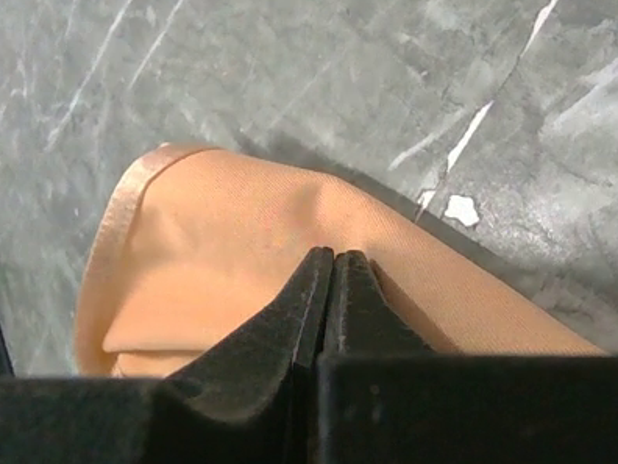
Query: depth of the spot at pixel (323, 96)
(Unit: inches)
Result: approx. 6.9 inches
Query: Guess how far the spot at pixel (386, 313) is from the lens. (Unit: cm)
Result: approx. 10.4 centimetres
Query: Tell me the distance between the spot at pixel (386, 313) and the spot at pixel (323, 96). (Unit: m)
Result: approx. 0.085 metres
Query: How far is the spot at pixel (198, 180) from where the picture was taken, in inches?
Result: approx. 6.7 inches
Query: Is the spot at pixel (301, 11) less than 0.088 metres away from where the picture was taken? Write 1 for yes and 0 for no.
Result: 0
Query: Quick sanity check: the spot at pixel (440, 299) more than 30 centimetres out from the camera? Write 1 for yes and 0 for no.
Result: 0
